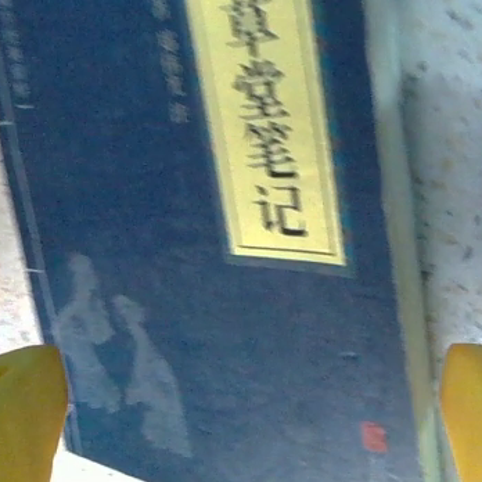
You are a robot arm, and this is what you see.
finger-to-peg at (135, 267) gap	can't see any peg
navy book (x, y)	(159, 250)
